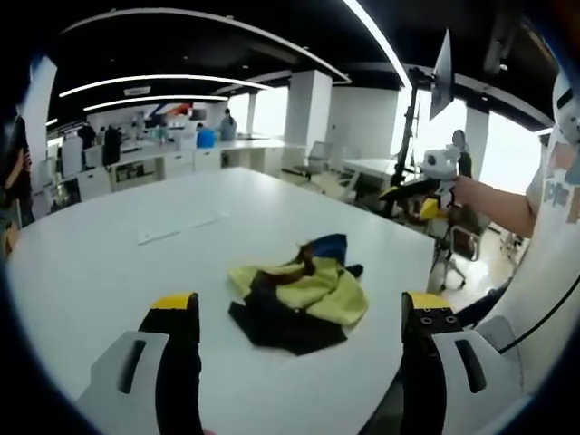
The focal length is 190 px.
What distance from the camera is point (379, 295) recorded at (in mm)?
339

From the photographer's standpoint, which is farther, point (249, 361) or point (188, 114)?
point (188, 114)

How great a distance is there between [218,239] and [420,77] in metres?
1.09

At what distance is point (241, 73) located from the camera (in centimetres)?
419.7

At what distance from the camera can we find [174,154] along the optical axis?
6.165ft

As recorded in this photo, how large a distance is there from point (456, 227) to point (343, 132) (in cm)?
395.3

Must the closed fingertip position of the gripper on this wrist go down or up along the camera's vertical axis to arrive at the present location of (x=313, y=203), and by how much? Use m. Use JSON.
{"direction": "up", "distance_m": 0.094}

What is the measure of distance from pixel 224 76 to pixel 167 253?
5746 mm

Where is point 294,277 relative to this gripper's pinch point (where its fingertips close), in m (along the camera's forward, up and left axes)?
(0.201, -0.060, 0.003)

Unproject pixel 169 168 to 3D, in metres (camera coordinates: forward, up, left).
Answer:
(1.894, 0.558, 1.543)

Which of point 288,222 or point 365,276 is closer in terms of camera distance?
point 365,276

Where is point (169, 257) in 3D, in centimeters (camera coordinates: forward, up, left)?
(35.5, -9.7, 28.8)

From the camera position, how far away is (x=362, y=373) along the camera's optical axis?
19.1 cm

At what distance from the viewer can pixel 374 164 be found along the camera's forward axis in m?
2.42

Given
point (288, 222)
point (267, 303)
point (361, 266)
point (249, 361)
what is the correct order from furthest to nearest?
point (288, 222) → point (361, 266) → point (267, 303) → point (249, 361)

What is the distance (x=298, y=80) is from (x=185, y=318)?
4809 mm

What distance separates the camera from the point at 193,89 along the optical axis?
4715mm

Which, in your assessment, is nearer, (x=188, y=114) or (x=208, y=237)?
(x=208, y=237)

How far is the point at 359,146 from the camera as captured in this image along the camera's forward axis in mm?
4352

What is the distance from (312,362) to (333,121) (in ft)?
16.82

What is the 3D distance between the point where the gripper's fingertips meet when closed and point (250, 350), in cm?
17.8

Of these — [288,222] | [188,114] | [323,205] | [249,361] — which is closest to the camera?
[249,361]

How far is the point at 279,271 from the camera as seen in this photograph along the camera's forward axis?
326mm

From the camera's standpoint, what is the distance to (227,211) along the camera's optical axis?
23.63 inches

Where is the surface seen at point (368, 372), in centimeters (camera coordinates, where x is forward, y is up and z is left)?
(19.2, -22.5, -10.0)

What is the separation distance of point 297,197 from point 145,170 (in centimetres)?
457.3

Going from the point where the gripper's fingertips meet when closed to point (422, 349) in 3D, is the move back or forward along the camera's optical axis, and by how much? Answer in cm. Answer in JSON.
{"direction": "back", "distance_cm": 7.1}
